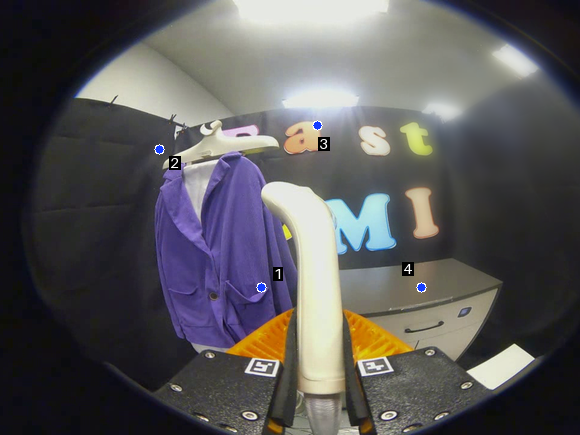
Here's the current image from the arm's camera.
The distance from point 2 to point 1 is 49.2 inches.
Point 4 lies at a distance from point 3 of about 40.9 inches.
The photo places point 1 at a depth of 16.8 inches.
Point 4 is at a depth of 15.9 inches.
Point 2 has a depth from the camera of 41.1 inches.
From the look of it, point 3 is 40.0 inches from the camera.
